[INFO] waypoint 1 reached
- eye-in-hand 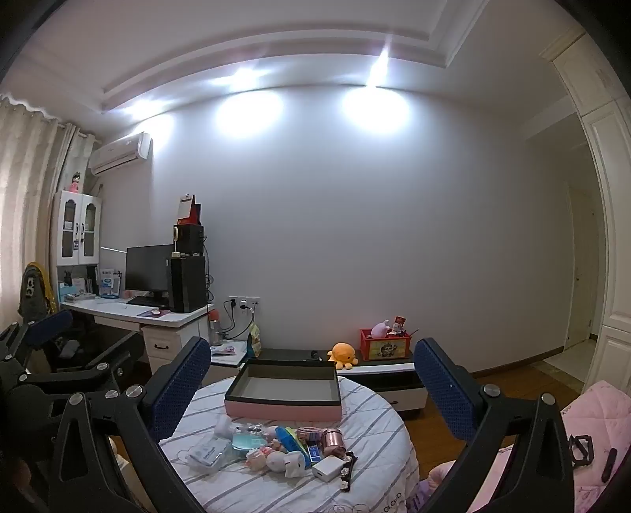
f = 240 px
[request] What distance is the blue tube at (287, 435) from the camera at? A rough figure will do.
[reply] 0.4m
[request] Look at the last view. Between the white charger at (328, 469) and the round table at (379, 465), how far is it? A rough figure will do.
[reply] 0.1m
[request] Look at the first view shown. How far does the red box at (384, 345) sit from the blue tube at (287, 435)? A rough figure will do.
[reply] 1.2m
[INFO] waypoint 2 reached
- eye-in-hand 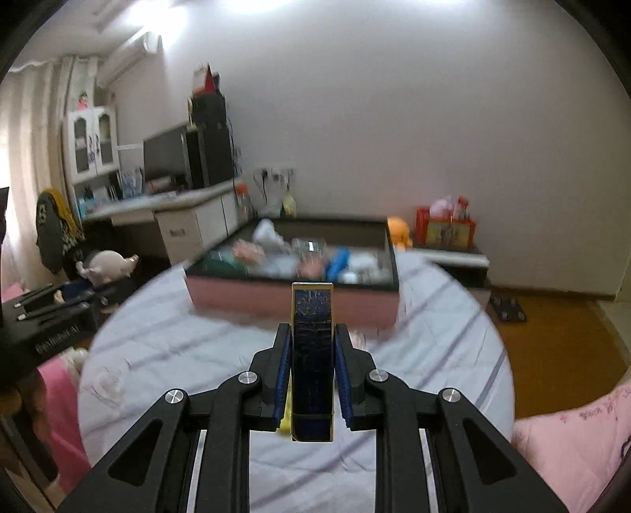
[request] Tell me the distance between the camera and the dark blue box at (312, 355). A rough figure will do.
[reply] 0.1m
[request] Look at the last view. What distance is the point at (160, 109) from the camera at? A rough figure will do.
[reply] 1.3m
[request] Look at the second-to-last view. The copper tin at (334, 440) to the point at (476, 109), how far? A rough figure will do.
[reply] 2.7m
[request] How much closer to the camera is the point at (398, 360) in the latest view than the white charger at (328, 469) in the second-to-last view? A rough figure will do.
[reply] 0.1m
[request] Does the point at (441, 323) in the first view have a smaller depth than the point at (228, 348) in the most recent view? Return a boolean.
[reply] false
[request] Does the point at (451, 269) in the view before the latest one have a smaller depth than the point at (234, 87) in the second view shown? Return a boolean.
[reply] false
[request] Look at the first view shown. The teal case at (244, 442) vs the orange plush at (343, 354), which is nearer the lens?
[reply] the teal case
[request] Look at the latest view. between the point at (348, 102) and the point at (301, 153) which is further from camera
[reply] the point at (301, 153)
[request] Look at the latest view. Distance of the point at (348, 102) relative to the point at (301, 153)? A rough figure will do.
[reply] 0.4m
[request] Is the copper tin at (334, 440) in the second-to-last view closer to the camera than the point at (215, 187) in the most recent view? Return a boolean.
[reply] true
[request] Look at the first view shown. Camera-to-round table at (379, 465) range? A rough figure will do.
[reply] 0.3m
